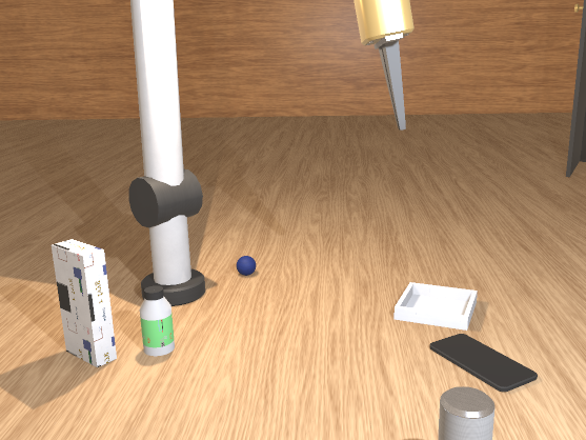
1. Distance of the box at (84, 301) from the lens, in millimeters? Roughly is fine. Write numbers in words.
nine hundred twenty-seven millimetres
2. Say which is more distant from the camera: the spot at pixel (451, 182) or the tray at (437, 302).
the spot at pixel (451, 182)
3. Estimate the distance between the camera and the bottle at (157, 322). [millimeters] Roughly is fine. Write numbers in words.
nine hundred sixty-seven millimetres
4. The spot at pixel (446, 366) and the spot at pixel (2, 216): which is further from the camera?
the spot at pixel (2, 216)
